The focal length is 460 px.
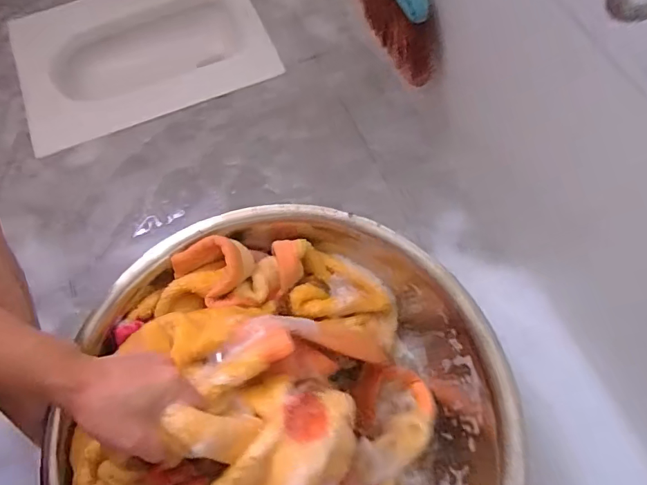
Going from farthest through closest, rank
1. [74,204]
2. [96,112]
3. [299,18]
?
1. [299,18]
2. [96,112]
3. [74,204]

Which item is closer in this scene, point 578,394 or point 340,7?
point 578,394

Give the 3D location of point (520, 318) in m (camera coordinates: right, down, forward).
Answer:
(0.340, 0.130, 0.821)

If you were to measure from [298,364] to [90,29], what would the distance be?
3.245 ft

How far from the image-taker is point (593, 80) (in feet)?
2.324

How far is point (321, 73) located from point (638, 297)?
0.718 m

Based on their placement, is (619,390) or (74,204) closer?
(619,390)

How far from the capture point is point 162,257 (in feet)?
2.151

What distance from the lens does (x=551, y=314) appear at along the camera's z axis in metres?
0.804

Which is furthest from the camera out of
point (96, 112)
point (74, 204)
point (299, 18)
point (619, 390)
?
point (299, 18)

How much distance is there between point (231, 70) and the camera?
976 millimetres

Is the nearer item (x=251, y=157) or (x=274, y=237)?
(x=274, y=237)

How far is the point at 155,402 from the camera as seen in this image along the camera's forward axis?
16.00 inches

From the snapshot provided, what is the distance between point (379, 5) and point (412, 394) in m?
0.654

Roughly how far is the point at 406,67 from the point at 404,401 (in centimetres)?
54.9

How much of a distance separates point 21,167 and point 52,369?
0.681 m

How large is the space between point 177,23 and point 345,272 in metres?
0.791

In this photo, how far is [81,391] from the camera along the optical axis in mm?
383

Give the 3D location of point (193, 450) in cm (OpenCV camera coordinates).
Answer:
(-11.8, 18.7, 41.6)

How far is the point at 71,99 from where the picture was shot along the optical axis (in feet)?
3.144

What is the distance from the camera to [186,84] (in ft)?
3.141

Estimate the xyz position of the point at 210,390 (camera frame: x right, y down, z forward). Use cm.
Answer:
(-11.3, 14.6, 45.6)

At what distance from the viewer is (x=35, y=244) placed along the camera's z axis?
2.705 feet
